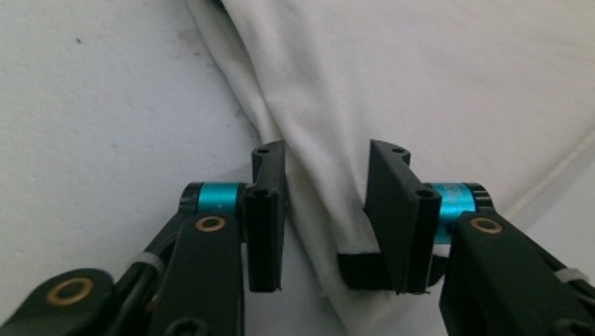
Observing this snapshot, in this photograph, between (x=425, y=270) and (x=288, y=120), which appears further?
(x=288, y=120)

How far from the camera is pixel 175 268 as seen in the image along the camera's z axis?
0.193 ft

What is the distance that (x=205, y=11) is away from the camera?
14.5 centimetres

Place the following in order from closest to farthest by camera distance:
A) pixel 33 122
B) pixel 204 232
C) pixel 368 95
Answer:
pixel 204 232, pixel 33 122, pixel 368 95

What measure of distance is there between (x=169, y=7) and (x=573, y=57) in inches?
8.48

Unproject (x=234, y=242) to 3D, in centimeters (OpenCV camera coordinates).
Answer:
(-1.2, 1.4, 6.6)

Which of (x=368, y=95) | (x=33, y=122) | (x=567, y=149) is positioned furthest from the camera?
(x=567, y=149)

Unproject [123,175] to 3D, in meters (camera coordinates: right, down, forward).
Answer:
(-0.054, 0.002, 0.106)

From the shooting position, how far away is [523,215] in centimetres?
12.6

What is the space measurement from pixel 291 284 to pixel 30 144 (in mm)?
90

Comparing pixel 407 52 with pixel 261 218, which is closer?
pixel 261 218

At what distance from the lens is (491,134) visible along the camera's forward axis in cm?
14.4

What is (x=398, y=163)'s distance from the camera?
0.09 metres

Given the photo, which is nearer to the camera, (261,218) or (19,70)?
(261,218)

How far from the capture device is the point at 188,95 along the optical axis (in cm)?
12.5

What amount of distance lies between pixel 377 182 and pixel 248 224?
0.128ft

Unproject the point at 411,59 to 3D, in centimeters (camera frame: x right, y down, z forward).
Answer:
(5.3, -5.1, 15.9)

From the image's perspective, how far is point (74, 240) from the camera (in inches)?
3.70

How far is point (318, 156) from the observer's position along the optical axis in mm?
106

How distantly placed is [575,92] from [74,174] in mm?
228

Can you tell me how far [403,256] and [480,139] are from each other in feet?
0.28

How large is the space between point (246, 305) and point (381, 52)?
0.387ft

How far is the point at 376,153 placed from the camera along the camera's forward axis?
9.7 centimetres
